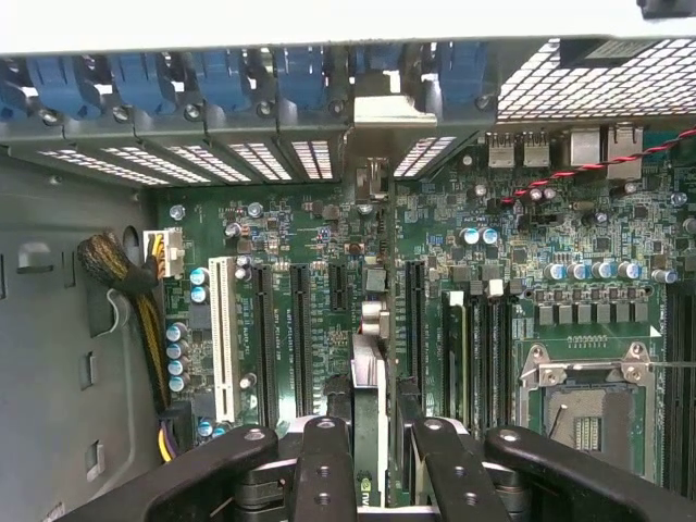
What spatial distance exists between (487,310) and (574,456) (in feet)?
0.466

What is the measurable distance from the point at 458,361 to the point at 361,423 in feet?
0.378

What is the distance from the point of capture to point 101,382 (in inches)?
7.31

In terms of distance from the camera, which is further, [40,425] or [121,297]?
[121,297]

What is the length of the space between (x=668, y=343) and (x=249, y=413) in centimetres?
23.5

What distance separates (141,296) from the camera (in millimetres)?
207

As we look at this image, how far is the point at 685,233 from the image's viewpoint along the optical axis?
23.3 centimetres

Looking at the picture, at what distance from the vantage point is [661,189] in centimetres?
23.1

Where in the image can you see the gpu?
(370, 364)

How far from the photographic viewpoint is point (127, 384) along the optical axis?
0.207m

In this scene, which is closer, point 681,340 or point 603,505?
point 603,505

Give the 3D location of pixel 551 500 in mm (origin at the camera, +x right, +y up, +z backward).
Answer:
(43, -50, -90)

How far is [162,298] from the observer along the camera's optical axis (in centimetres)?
23.2

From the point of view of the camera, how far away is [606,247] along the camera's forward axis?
0.760 ft

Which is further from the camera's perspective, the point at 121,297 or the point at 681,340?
the point at 681,340

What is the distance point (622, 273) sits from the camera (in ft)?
0.751

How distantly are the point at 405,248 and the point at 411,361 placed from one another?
6.2 centimetres

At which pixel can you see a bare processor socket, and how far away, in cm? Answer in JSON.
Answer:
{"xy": [587, 405], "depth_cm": 23.5}

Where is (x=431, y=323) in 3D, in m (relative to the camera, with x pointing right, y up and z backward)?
(0.046, -0.031, -0.234)

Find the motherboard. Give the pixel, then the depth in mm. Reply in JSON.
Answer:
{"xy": [314, 250], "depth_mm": 232}
